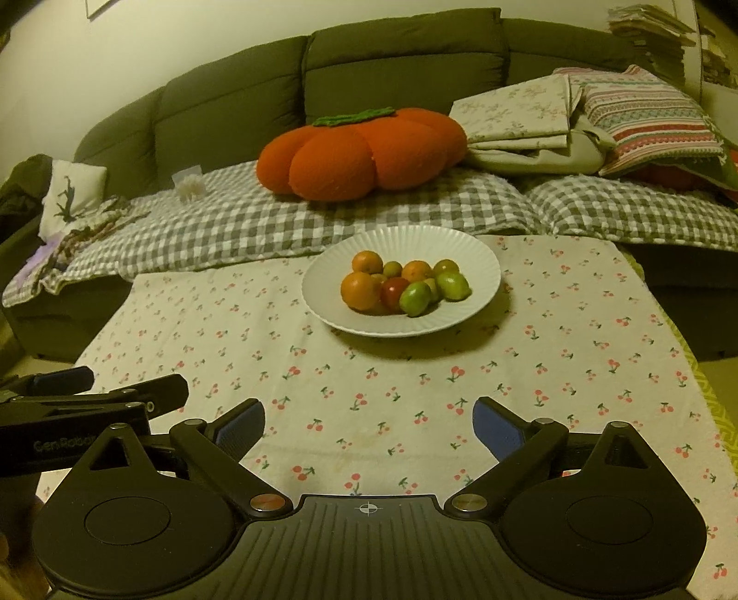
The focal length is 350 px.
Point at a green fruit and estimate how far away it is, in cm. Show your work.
Location: (416, 297)
Endpoints: (404, 312), (427, 285)
Size in the image = √((427 − 404)² + (312 − 285)²) = 35 px
True size ≈ 3.4 cm
Distance from the camera = focal length × true size / size in the image = 350 × 3.4 / 35 = 34.0 cm
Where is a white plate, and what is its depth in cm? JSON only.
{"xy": [403, 244], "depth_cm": 43.5}
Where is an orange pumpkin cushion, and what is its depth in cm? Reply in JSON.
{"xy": [385, 148], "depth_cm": 44.2}
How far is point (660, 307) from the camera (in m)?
0.287
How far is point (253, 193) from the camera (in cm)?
59.1
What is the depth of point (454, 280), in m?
0.329
